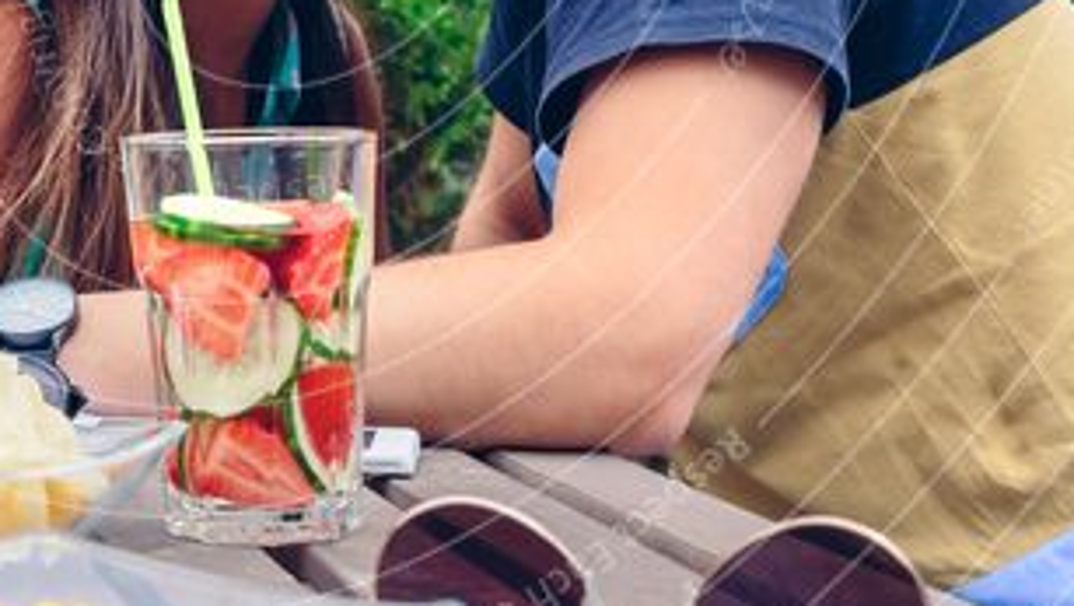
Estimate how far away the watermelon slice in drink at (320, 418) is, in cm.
76.6
